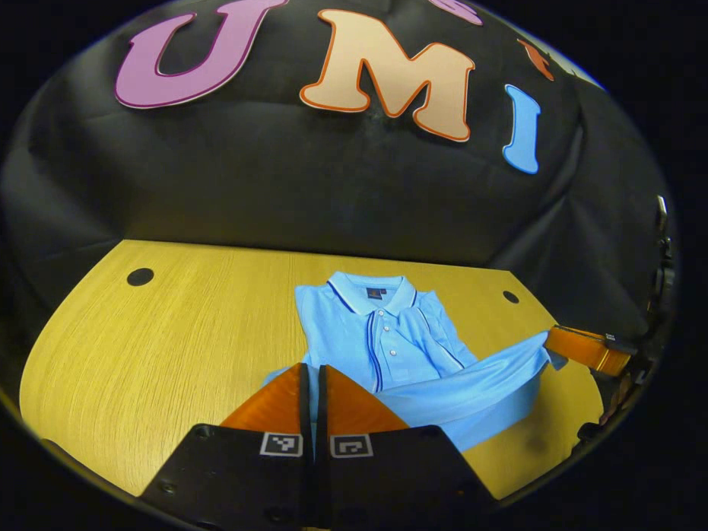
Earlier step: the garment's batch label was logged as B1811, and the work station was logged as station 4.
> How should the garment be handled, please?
Grip the fabric gently and avoid overstretching it.
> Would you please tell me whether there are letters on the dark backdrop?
Yes, there are.
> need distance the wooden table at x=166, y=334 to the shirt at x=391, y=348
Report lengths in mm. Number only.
307
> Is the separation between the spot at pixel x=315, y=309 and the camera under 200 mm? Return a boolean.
false
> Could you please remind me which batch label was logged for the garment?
The garment's batch label was logged as B1811.
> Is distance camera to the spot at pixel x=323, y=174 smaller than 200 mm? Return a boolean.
false
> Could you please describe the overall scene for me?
A light blue polo shirt lies on a wooden table, with an orange-tipped gripper in the foreground and another orange-tipped gripper at the right holding part of the fabric. Behind the table is a dark backdrop decorated with large colourful letters, including a purple U, a peach M and a blue I.
